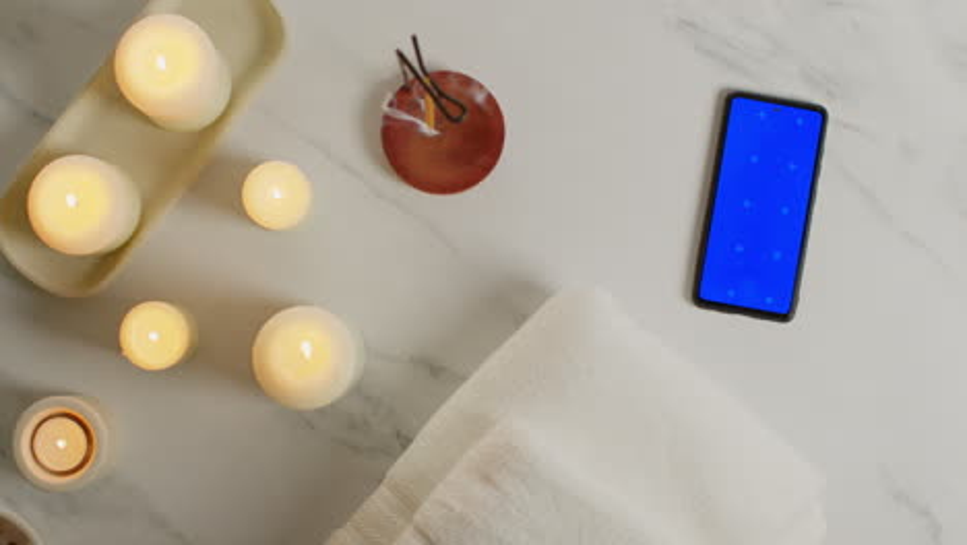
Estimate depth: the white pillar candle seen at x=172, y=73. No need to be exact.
1.00 meters
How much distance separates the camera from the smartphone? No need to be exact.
1.10 meters
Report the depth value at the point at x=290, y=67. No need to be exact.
1.09 meters
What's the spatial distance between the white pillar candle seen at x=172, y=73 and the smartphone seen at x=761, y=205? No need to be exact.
0.43 meters
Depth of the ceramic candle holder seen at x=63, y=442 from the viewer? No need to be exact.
1.04 meters
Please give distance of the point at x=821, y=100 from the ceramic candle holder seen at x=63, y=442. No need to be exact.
0.60 meters
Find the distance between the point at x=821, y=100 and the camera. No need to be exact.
1.11 meters
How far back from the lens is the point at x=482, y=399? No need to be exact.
1.03 meters
